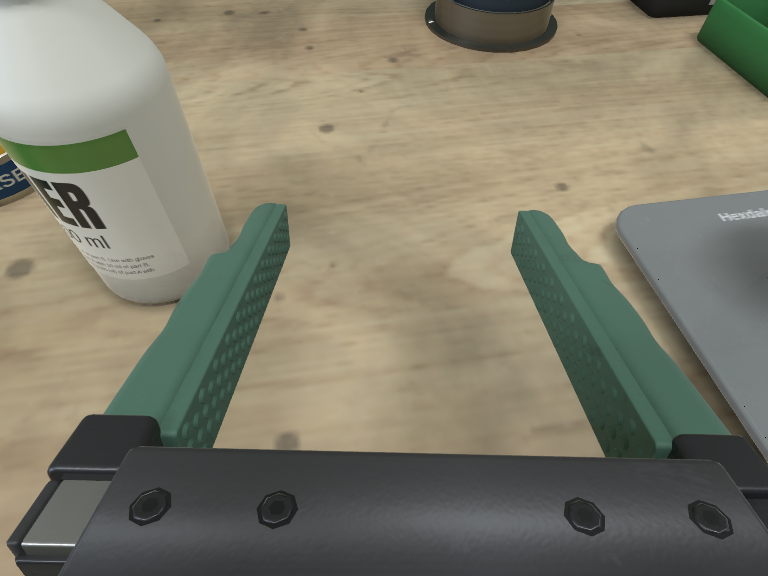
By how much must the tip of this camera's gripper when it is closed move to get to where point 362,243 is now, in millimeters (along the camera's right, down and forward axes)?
(-20, -6, 122)

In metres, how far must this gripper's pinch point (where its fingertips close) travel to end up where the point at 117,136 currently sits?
0.116

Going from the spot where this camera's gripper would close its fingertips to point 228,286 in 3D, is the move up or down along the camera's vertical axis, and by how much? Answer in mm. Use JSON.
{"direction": "down", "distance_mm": 21}

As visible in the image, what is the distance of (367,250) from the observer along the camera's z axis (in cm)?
28.5

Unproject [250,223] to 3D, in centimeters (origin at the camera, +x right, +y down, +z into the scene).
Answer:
(-4.2, -2.0, 14.7)

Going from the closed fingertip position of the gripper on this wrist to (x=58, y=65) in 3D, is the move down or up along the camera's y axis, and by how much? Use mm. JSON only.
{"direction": "up", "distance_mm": 56}

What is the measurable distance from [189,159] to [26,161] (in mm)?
62

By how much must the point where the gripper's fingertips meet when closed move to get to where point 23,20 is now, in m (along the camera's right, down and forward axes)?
(-0.127, -0.068, -0.011)

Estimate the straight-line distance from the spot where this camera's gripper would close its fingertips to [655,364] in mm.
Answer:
95

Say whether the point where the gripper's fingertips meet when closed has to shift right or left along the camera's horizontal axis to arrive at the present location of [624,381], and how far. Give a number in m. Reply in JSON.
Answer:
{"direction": "right", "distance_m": 0.041}

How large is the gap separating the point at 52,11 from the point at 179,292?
13.5 cm

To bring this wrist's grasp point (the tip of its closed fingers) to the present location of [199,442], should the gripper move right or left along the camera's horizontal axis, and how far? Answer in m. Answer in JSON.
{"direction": "left", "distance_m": 0.041}

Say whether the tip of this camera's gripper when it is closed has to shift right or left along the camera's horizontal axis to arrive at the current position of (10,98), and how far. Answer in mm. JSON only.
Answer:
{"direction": "left", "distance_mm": 137}

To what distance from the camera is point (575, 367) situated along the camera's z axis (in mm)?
111

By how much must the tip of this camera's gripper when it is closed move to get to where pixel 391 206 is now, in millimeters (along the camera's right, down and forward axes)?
(-1, -33, 142)

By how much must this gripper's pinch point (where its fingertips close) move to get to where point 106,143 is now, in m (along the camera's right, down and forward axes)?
(-0.113, -0.034, 0.012)

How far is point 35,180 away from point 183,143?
6.0 centimetres

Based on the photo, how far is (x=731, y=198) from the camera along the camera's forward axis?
29.3cm

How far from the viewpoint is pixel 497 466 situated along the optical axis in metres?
0.061

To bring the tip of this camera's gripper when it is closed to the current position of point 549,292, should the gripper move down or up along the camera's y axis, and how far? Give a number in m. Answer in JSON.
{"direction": "down", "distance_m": 0.023}
